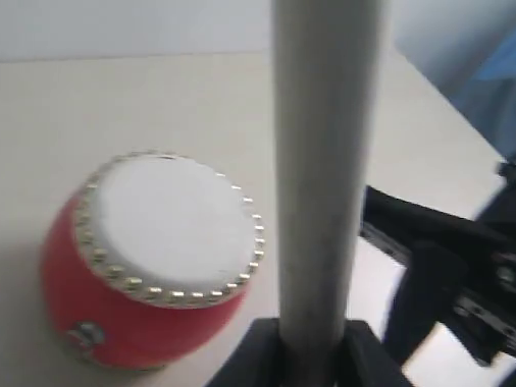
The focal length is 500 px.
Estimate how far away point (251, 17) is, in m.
0.700
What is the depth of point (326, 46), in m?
0.059
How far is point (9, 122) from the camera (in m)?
0.453
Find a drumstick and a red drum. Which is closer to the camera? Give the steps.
Drumstick: pixel (325, 38), depth ≈ 5.9 cm
Red drum: pixel (153, 250), depth ≈ 30.5 cm
Compare the depths: 5.9 < 30.5
Closer to the camera: drumstick
